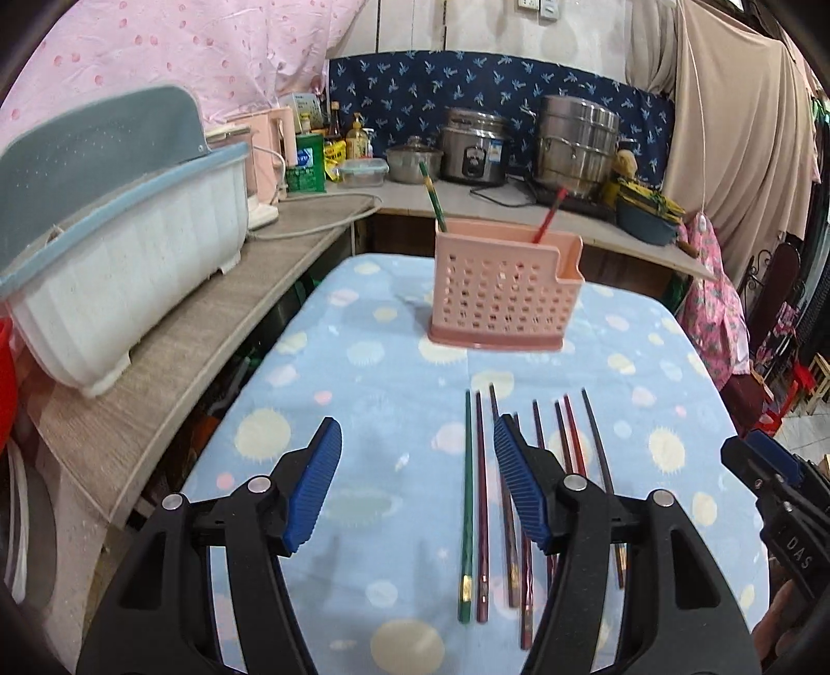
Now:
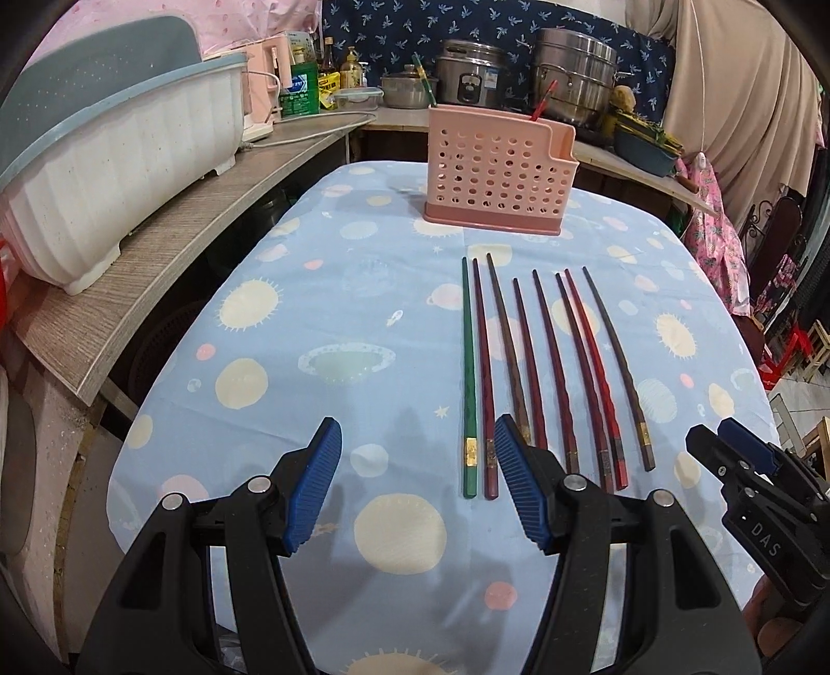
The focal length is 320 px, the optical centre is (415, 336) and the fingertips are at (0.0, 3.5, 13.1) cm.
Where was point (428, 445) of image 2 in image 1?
[432, 582]
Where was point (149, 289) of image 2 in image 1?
[166, 424]
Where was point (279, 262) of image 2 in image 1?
[290, 390]
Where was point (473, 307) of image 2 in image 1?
[475, 447]
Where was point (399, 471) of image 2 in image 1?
[406, 602]
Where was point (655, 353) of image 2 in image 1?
[644, 474]
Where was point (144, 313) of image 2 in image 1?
[162, 446]
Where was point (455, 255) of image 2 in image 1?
[459, 388]
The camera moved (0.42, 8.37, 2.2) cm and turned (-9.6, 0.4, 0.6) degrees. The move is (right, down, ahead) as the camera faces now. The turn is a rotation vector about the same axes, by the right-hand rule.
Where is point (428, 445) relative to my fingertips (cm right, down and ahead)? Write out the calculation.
In image 1: (432, 582)
Lens distortion: too large to triangulate
Depth ≈ 20.0 cm
Right of the camera ≈ 0.8 cm
Down from the camera ≈ 7.1 cm
Offset = (right, down, depth) - fingertips = (0.8, 7.1, 20.0) - (0.0, 3.5, 13.1) = (0.8, 3.6, 6.9) cm
If I closed now, would that point be between the fingertips? no
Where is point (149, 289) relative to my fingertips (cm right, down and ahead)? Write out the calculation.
In image 1: (166, 424)
Lens distortion: too large to triangulate
Depth ≈ 20.0 cm
Right of the camera ≈ -22.8 cm
Down from the camera ≈ -4.0 cm
Offset = (right, down, depth) - fingertips = (-22.8, -4.0, 20.0) - (0.0, 3.5, 13.1) = (-22.8, -7.5, 6.9) cm
If I closed now, would that point be between the fingertips? no
